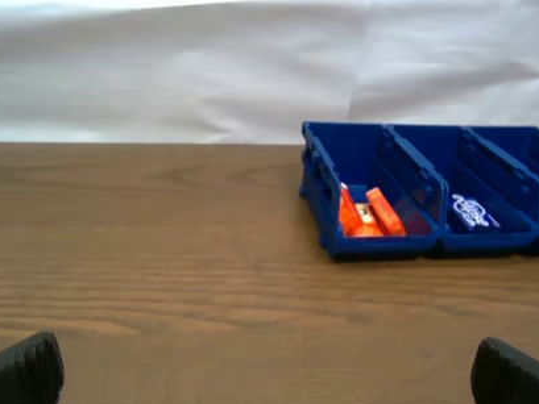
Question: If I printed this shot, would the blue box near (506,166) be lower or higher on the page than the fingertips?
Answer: higher

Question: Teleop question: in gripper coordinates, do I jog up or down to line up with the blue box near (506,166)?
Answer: down

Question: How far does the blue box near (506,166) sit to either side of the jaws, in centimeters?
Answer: 22.9 to the right

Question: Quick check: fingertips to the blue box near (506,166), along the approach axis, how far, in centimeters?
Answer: 34.7

